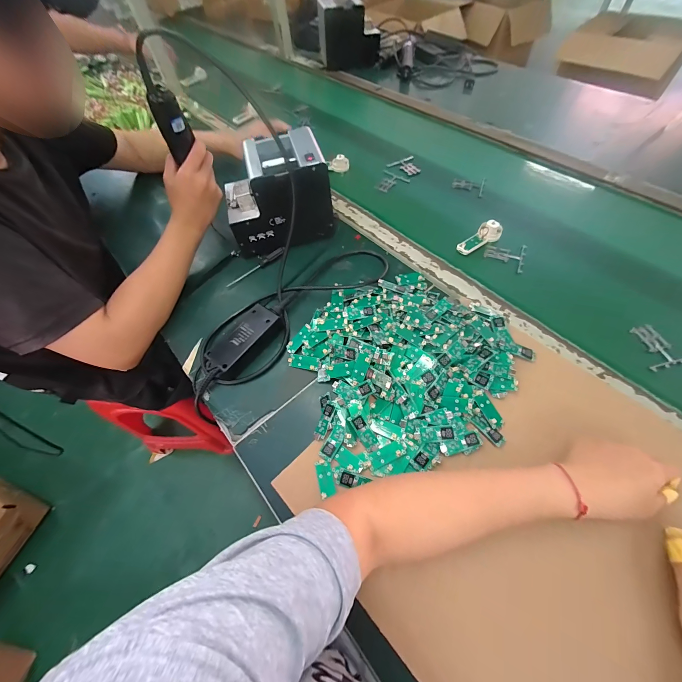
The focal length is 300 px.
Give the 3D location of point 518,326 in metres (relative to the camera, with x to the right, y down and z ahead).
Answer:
(0.267, -0.022, 0.448)

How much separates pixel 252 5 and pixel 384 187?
1.38m

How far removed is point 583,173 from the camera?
2.142 ft

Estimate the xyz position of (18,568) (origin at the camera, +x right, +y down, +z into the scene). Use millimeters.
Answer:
(-1015, 718, 939)

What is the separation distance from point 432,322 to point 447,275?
0.378ft

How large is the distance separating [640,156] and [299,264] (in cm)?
80.9

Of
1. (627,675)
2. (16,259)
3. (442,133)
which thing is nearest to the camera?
(627,675)

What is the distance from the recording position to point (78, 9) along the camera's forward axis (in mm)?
343

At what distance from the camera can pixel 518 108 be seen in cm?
83.9

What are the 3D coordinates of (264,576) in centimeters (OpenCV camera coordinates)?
(-5.1, 15.6, 19.7)

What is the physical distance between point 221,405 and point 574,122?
1072 mm

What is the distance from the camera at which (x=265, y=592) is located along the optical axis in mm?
185

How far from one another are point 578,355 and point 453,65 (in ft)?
3.34

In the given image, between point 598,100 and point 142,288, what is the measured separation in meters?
1.17

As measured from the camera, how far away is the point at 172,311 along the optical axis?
0.51 meters

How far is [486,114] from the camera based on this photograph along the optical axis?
86.5 centimetres

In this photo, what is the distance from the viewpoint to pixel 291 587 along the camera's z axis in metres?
0.20

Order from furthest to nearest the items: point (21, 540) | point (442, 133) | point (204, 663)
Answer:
point (21, 540)
point (442, 133)
point (204, 663)

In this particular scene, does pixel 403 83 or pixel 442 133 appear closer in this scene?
pixel 442 133

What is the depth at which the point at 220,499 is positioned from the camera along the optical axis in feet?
3.67

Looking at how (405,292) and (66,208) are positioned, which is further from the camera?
(66,208)

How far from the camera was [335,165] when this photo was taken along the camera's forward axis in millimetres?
687

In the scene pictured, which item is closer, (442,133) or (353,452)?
(353,452)
